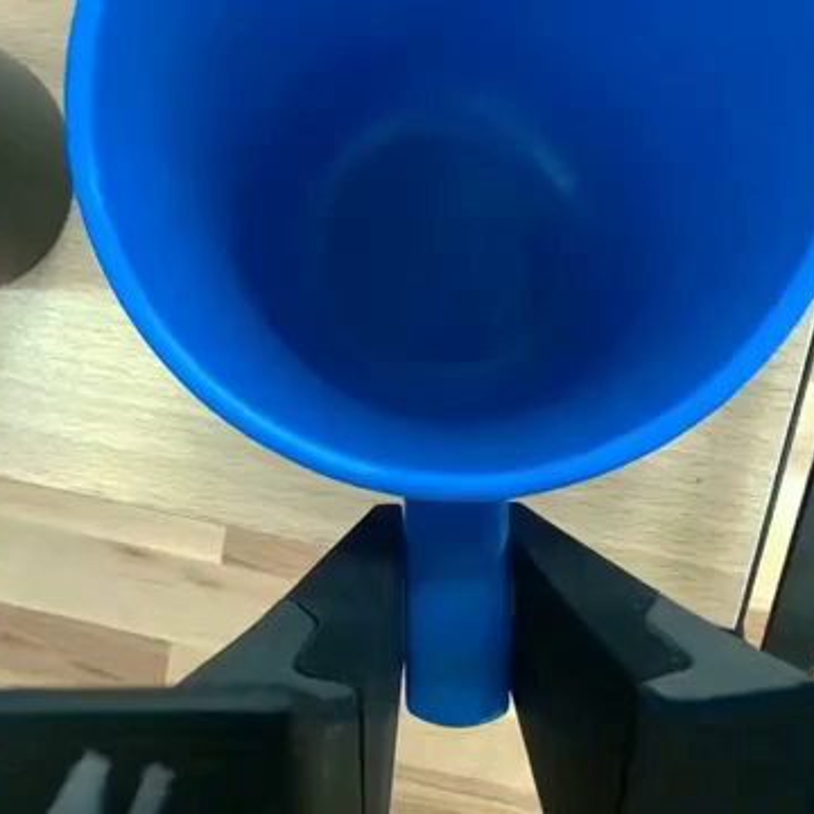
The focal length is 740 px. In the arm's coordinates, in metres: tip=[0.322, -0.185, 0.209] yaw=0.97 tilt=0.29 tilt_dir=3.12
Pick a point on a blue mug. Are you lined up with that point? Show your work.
Blue mug: at (462, 227)
Spot straight below the gripper: (457, 536)
Gap right in the image ≈ -0.002 m
Gap up in the image ≈ 0.049 m
Image right, in the arm's axes = (cos(yaw), sin(yaw)) = (cos(0.97), sin(0.97)) = (0.565, 0.825)
Image up, in the arm's axes = (-sin(yaw), cos(yaw)) = (-0.825, 0.565)
Move = gap right × image right + gap up × image up = -0.002 × (0.565, 0.825) + 0.049 × (-0.825, 0.565) = (-0.042, 0.026) m
Target = tip + move = (0.322, -0.185) + (-0.042, 0.026) = (0.280, -0.159) m
Length of the move = √((-0.042)² + 0.026²) = 0.049 m
Lined up (within 0.02 m)? 0.049 ≥ 0.02, so no
